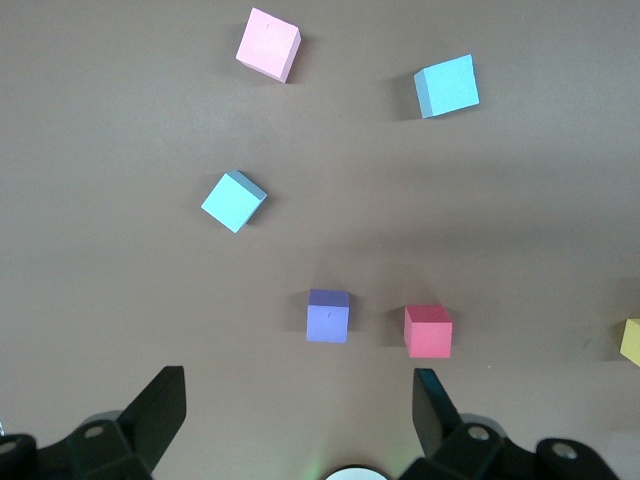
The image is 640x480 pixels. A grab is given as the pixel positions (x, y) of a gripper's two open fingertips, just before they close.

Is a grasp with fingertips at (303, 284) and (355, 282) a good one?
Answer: No

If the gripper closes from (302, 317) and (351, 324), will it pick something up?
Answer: Yes

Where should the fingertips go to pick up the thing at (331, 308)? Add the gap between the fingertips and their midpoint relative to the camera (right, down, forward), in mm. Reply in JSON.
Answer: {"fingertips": [[301, 313], [353, 315]], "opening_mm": 80, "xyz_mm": [7, 109, 606]}

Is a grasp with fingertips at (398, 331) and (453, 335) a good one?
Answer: Yes

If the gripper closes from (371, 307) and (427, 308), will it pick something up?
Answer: No

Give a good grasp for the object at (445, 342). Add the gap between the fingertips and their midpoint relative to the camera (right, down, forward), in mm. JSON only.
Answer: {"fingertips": [[398, 327], [453, 327]], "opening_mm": 86, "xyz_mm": [161, 130, 604]}

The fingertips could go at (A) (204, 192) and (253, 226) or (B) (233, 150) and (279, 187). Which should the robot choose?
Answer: A

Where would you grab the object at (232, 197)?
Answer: [[213, 182], [258, 217]]

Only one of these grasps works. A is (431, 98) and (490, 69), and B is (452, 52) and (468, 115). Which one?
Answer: B

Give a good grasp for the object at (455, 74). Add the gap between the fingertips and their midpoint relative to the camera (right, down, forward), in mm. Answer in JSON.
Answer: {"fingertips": [[410, 95], [477, 76]], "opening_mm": 89, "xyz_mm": [159, -209, 509]}

